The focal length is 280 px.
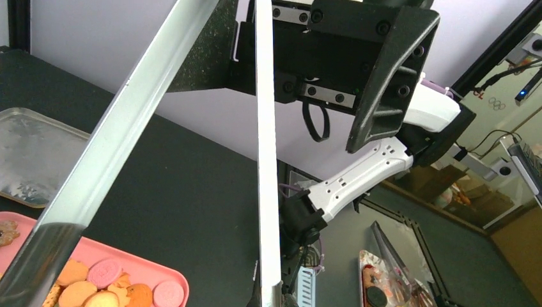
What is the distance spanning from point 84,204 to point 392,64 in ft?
0.428

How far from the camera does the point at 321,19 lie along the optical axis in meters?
0.166

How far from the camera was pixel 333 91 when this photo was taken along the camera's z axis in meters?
0.183

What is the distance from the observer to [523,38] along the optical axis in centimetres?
60.2

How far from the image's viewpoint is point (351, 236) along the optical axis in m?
0.747

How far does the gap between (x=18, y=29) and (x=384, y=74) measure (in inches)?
36.03

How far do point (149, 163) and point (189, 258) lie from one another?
9.21 inches

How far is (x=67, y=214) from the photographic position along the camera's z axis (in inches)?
3.32

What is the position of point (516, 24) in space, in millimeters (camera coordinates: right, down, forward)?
(526, -283, 596)

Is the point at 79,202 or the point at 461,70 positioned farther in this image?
the point at 461,70

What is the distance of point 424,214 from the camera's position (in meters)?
2.908

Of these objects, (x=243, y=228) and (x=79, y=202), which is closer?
(x=79, y=202)

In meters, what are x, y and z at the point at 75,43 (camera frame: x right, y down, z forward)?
(-0.509, -0.287, 0.706)

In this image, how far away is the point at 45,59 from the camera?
73.5 cm

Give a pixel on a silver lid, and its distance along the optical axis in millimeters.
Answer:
(28, 160), 469 millimeters

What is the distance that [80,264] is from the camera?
389 millimetres

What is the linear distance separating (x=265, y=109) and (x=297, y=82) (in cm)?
11.2

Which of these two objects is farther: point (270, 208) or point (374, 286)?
point (374, 286)
